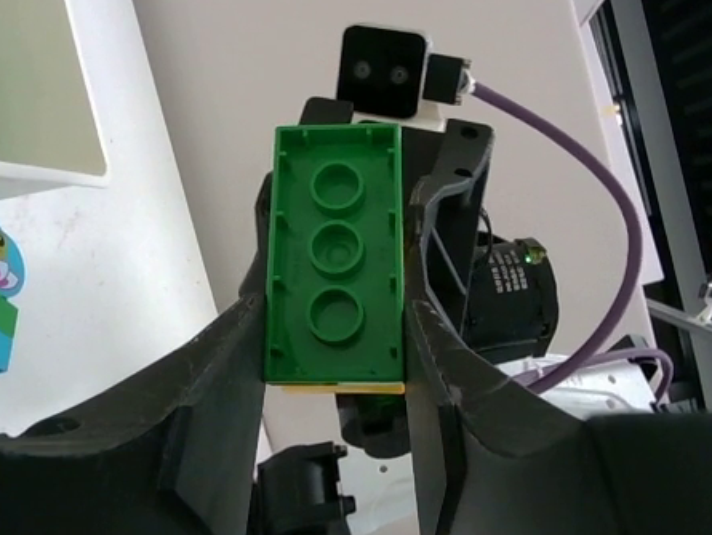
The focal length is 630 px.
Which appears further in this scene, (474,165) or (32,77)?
(32,77)

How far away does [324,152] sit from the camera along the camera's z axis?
16.0cm

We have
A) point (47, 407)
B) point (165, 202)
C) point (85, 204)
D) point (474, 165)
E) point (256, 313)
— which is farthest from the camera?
point (165, 202)

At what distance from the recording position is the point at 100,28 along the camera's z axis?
0.631 meters

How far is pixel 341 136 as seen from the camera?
6.25 inches

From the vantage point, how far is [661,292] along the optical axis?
3934mm

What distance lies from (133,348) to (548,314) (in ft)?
1.192

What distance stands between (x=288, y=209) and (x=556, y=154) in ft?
2.316

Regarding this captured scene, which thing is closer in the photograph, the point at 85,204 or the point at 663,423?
the point at 663,423

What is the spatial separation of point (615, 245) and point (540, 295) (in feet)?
1.748

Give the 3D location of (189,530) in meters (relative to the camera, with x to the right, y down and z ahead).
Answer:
(-0.021, 0.033, 0.081)

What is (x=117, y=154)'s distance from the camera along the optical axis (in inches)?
23.66

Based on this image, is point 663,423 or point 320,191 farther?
point 320,191

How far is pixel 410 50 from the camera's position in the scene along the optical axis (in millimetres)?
298

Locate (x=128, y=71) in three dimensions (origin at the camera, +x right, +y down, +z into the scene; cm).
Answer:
(-25.0, -21.6, 68.3)

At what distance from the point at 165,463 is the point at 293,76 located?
0.771 m

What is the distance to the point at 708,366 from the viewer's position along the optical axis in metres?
3.866

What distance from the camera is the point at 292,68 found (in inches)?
31.15

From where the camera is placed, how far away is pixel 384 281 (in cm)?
14.3

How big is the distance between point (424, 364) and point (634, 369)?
1.299 ft

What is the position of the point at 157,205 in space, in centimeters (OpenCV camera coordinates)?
(-21.3, -6.7, 67.5)

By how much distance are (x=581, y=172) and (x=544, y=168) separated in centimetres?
4.7

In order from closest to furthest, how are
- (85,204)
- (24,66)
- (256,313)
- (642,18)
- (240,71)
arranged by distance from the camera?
(256,313)
(24,66)
(85,204)
(240,71)
(642,18)
